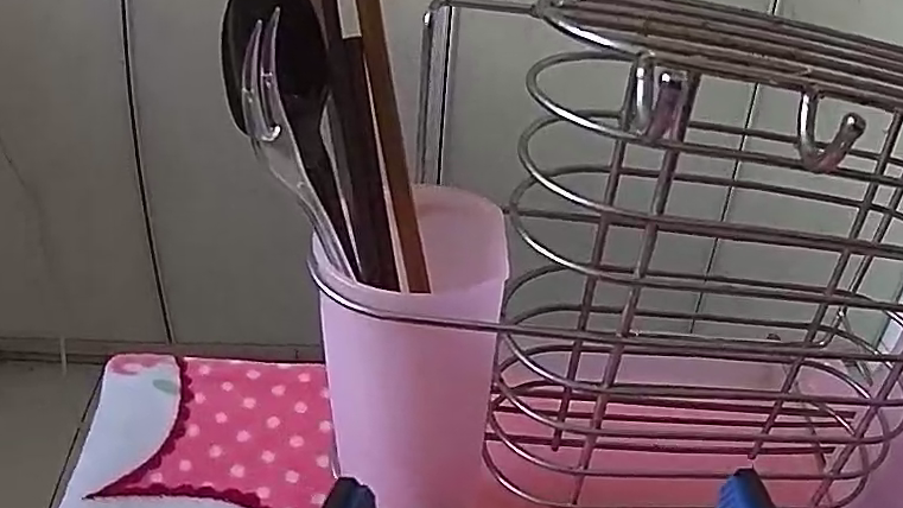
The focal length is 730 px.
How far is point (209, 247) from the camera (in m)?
0.902
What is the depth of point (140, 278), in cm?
91.2
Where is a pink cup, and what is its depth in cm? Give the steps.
Position in the image: (408, 387)
Opposite edges: (328, 380), (494, 361)
Span in pixels = sqrt((494 - 328)^2 + (380 - 361)^2) = 167 px
True span: about 5.3 cm
Depth = focal length * true span / span in pixels = 730 * 5.3 / 167 = 23.2 cm
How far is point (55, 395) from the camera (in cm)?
93.4
